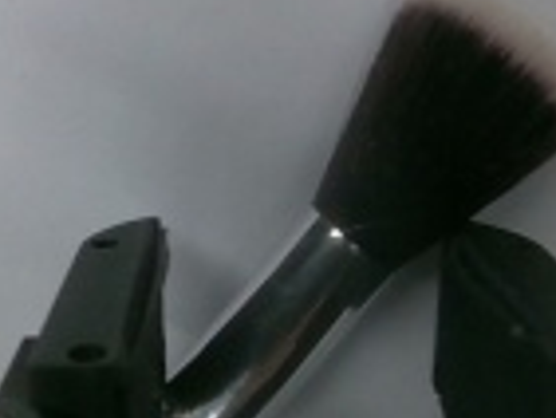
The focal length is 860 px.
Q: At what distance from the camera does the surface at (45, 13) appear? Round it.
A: 11 centimetres
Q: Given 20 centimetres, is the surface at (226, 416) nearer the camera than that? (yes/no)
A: Yes
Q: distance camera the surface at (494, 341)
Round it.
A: 8 centimetres
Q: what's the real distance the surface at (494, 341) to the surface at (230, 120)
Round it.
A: 5 centimetres
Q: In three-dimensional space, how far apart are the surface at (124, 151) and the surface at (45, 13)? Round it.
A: 2 centimetres
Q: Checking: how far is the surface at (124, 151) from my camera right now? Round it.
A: 11 centimetres
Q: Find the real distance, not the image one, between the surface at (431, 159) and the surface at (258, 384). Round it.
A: 3 centimetres
